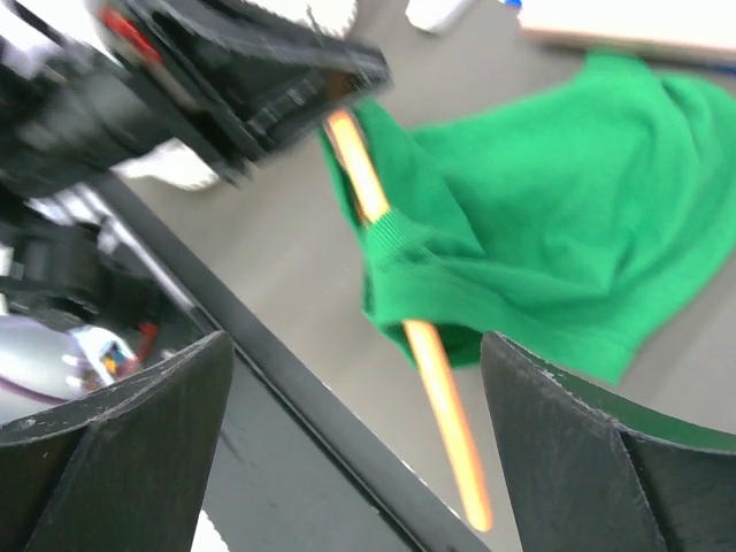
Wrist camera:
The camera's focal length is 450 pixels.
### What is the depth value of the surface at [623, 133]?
around 0.307 m

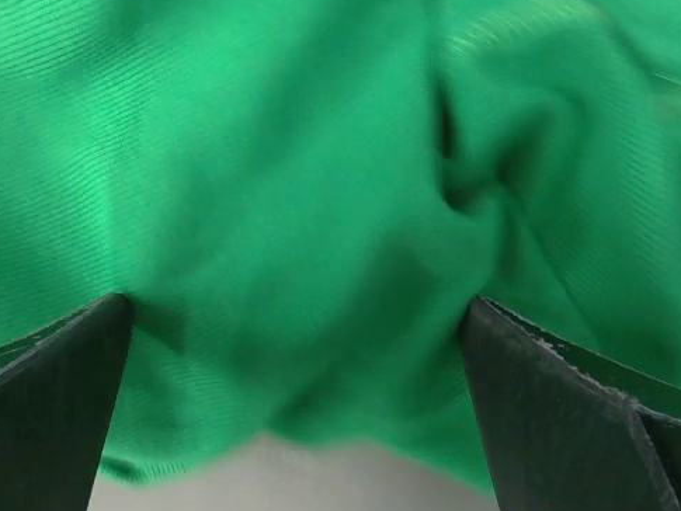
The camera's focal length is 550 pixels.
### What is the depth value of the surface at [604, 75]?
around 0.137 m

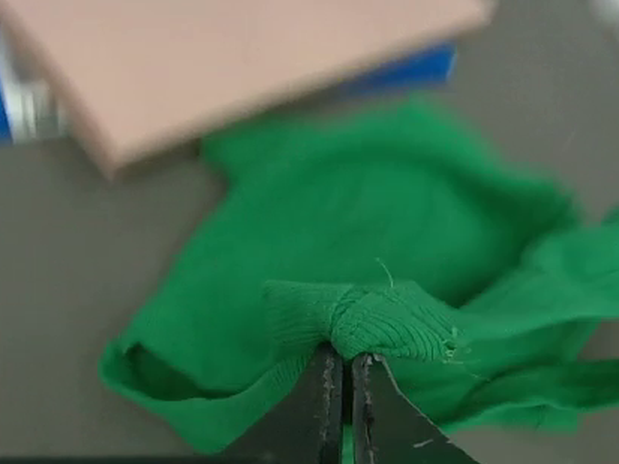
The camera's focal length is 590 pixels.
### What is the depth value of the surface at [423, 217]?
around 0.309 m

